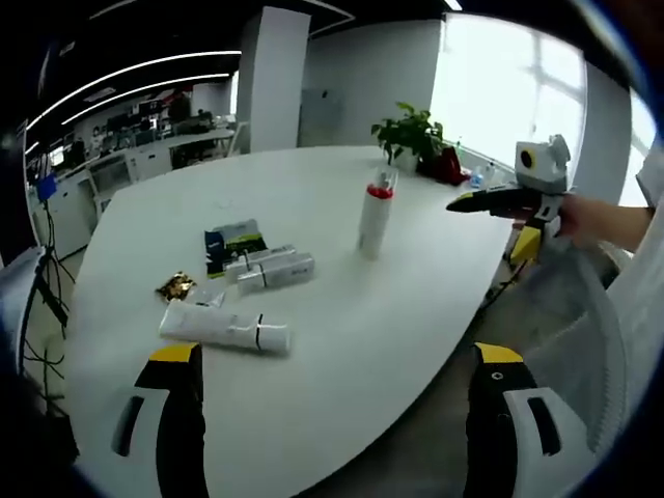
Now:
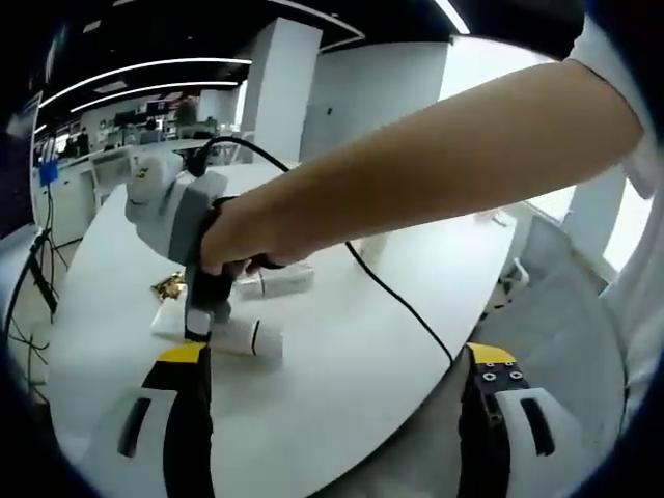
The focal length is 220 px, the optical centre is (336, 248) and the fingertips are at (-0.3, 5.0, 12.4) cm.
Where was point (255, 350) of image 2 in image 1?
[260, 344]
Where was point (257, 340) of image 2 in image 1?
[261, 335]
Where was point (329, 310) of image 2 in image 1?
[331, 300]
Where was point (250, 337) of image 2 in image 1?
[254, 332]
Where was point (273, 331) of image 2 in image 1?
[276, 325]
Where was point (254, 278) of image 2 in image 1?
[255, 272]
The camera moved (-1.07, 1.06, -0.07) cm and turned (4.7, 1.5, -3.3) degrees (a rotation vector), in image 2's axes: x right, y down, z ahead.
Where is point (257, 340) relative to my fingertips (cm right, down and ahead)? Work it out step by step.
In image 1: (261, 335)
Lens distortion: too large to triangulate
Depth by eye ≈ 21.5 cm
Right of the camera ≈ -8.6 cm
Down from the camera ≈ 10.1 cm
From the fingertips = (right, down, depth) - fingertips = (-8.6, 10.1, 21.5) - (-0.3, 5.0, 12.4) = (-8.3, 5.1, 9.1) cm
Between the fingers? no
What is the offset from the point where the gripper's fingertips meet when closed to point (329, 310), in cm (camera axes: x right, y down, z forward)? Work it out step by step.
In image 1: (331, 300)
Lens distortion: small
Corrected for the turn = (331, 300) rotated by (-4.7, -1.5, 3.3) degrees = (321, 319)
Shift in y = 319 - 310 = 9 px, too small to triangulate
Depth by eye ≈ 31.0 cm
Right of the camera ≈ -1.0 cm
Down from the camera ≈ 9.0 cm
From the fingertips = (right, down, depth) - fingertips = (-1.0, 9.0, 31.0) - (-0.3, 5.0, 12.4) = (-0.7, 4.0, 18.6) cm
Between the fingers? no
